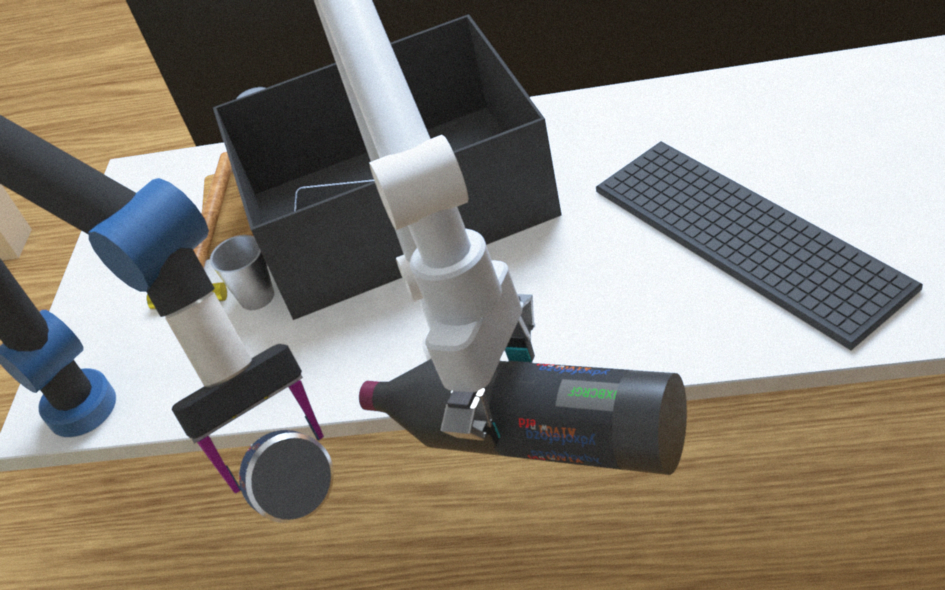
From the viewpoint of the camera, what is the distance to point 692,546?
6.275 feet

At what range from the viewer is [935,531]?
6.051 feet

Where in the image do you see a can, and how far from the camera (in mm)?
(286,476), 975 mm

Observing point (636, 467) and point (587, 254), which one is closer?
point (636, 467)

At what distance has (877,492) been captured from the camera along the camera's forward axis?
6.290ft

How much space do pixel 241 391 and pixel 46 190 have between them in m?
0.246

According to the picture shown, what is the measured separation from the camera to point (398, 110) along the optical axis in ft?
2.649

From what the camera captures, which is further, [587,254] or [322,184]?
[322,184]

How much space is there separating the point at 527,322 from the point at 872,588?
1.145 metres

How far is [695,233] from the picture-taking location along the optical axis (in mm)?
1364

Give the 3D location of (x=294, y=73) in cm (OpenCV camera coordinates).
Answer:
(-34.8, -43.5, 204.2)

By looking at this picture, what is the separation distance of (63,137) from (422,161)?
2827mm

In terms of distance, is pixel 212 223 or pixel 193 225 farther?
pixel 212 223

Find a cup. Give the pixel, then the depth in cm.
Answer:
(247,279), 139.7 cm

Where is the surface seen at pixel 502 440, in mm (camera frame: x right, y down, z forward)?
(27, 130, 928)

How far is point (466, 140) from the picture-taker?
1.616 metres

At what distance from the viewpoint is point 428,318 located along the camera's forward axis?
4.092 feet

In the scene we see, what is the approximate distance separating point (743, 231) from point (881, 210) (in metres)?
0.181

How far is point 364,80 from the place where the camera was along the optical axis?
0.826 m
